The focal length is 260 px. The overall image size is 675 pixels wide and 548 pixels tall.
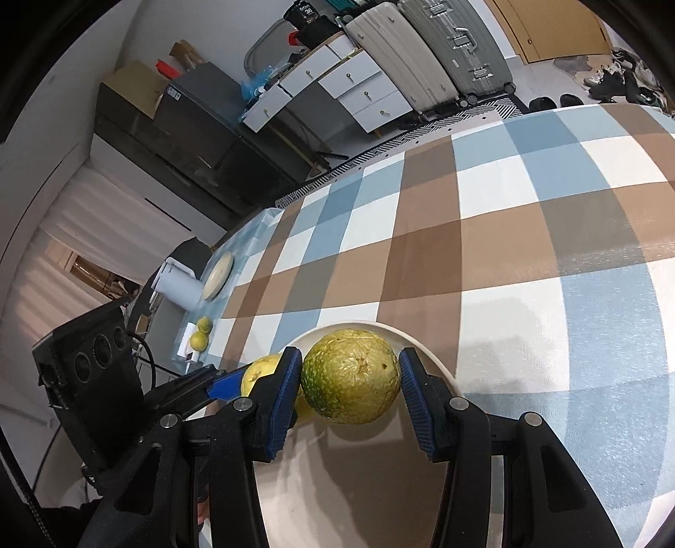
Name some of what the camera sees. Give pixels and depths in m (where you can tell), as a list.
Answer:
- white jug (177, 287): 0.916 m
- small plate (220, 274): 0.827 m
- yellow-green fruit (260, 371)

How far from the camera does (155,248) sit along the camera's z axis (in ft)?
8.404

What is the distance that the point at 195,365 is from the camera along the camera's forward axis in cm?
65.5

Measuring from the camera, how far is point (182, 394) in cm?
16.0

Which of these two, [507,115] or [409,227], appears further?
[507,115]

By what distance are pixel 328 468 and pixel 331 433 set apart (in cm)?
2.7

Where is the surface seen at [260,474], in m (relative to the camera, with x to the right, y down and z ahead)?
(-0.076, 0.157, 0.173)

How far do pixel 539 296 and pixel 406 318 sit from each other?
91 millimetres

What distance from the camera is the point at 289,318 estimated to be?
27.1 centimetres

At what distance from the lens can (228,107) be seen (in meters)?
1.415

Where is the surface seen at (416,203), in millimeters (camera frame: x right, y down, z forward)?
(63, -83, 227)

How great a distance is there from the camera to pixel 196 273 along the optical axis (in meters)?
1.378

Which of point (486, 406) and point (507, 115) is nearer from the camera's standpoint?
point (486, 406)

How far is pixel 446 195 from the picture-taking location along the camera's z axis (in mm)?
207

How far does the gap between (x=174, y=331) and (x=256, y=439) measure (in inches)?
51.67

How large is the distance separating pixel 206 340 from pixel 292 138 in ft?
5.853

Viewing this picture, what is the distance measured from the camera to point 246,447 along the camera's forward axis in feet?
0.200

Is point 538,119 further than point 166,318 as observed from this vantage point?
No
